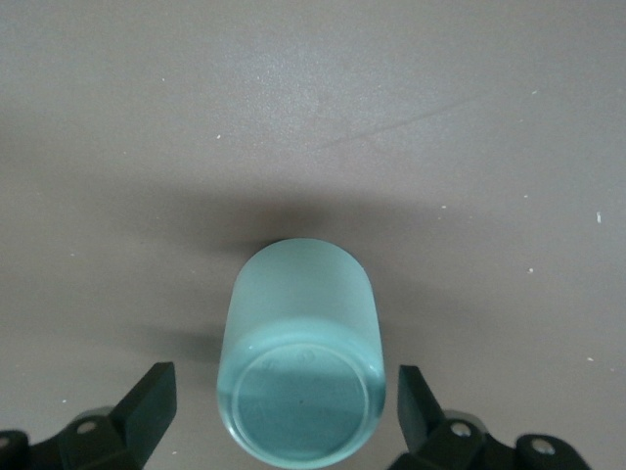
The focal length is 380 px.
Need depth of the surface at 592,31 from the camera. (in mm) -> 175 millimetres
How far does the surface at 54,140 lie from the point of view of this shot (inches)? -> 7.3 inches
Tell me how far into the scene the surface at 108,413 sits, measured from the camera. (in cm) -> 11.4 centimetres
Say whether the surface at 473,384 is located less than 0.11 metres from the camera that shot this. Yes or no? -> No
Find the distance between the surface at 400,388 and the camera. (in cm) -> 14.2 centimetres
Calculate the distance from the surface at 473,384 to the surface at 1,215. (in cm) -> 26.9 centimetres
